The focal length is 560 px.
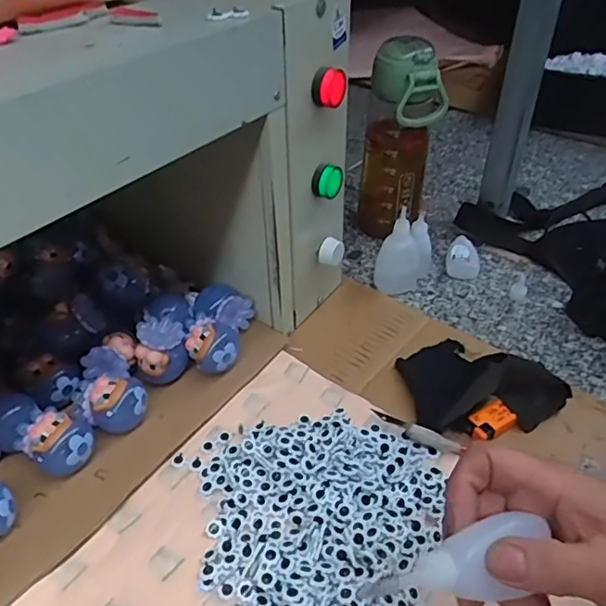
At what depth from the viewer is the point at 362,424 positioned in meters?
0.44

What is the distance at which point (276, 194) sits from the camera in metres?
0.42

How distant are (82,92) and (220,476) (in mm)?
268

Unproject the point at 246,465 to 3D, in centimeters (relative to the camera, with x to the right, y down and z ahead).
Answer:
(-4.1, 11.9, 40.9)

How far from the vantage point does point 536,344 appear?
52.1 centimetres

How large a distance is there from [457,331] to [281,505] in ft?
0.79

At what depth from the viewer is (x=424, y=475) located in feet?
1.33

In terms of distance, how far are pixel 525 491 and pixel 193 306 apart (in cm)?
32.9

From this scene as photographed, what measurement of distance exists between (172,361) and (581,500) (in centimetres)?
31.2

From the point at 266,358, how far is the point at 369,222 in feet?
0.77

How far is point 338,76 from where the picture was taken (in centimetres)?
40.2

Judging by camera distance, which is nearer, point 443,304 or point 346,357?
point 346,357

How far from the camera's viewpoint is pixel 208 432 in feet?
1.44

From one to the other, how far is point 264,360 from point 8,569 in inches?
9.26

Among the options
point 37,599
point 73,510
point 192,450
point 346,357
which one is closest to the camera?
point 37,599

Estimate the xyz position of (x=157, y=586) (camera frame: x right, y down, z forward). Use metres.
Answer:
(-0.092, 0.179, 0.353)

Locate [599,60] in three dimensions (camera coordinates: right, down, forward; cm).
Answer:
(41.5, -34.0, 78.3)

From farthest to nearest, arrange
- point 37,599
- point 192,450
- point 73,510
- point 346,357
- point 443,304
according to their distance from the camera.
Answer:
point 443,304 → point 346,357 → point 192,450 → point 73,510 → point 37,599

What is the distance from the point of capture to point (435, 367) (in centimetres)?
48.9

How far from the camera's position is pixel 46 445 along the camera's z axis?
38.0 centimetres

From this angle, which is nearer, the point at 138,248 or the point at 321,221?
the point at 321,221

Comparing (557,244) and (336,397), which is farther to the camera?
(557,244)

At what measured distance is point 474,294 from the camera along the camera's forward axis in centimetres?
57.3
